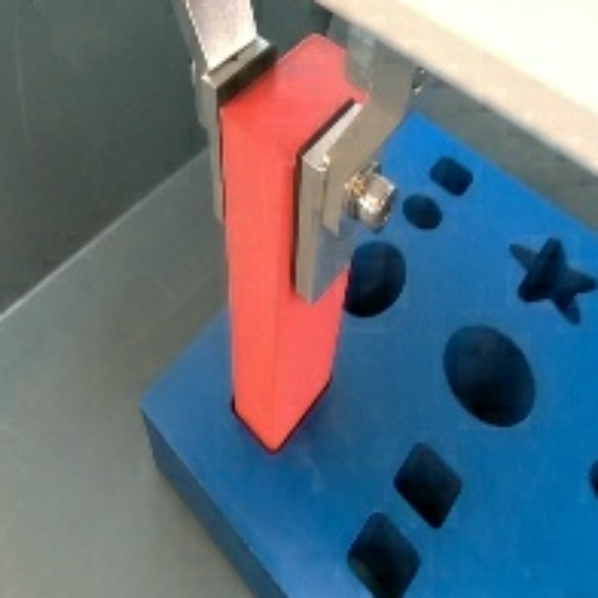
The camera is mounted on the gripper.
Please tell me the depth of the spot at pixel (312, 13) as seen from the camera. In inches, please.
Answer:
15.7 in
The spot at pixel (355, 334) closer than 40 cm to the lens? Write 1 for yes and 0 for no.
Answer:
1
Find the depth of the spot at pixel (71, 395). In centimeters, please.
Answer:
25.3 cm
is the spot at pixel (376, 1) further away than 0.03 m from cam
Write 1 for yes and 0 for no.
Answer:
1
